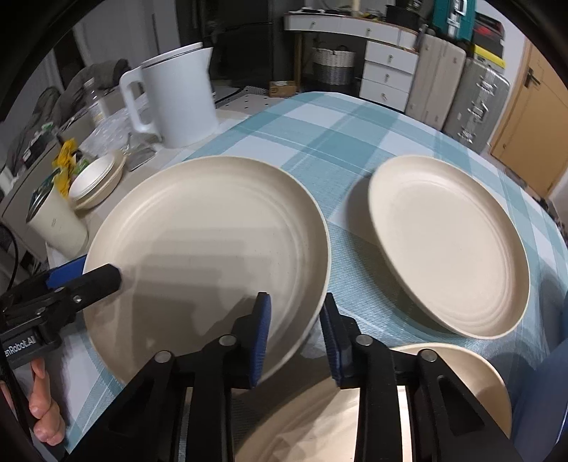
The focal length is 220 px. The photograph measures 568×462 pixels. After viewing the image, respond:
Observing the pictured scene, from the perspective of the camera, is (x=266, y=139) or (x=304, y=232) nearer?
(x=304, y=232)

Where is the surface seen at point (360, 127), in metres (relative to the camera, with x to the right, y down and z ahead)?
(0.105, -0.186, 0.299)

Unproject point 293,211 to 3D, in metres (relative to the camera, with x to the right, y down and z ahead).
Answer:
(0.000, -0.028, 0.181)

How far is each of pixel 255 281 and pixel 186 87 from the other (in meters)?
0.458

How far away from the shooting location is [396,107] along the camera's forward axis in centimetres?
134.9

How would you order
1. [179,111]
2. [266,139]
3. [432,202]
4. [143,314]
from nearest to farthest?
[143,314] → [432,202] → [266,139] → [179,111]

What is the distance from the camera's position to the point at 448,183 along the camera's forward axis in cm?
21.8

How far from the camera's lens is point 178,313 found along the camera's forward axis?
13.7cm

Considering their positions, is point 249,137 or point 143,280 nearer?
point 143,280

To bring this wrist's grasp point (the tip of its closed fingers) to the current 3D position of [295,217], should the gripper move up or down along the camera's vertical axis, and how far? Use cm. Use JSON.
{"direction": "up", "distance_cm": 5.9}

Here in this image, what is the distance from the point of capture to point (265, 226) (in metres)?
0.179

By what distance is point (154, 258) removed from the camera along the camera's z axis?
0.521ft

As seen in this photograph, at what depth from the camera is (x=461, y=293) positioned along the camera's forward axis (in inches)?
5.89

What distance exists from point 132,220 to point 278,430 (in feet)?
0.671

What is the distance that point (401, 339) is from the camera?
0.438 ft

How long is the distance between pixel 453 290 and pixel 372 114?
34.3 centimetres

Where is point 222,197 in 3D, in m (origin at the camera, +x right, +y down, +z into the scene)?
(-0.069, -0.046, 0.196)

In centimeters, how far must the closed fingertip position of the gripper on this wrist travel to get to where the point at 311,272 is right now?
2.9

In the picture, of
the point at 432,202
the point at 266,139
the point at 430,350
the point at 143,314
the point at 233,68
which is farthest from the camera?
the point at 233,68

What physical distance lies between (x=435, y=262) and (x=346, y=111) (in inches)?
12.25

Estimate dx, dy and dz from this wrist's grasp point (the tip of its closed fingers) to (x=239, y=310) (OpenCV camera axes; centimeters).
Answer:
(-3.9, 0.9, 1.2)

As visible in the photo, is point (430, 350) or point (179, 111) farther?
point (179, 111)

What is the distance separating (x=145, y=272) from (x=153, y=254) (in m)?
0.018

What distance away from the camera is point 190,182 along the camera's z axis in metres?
0.195

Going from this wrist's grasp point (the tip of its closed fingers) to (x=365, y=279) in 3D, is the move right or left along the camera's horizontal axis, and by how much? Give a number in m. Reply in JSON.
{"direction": "right", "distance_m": 0.054}

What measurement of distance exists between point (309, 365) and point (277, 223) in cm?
11.2

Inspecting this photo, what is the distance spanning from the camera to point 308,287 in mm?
142
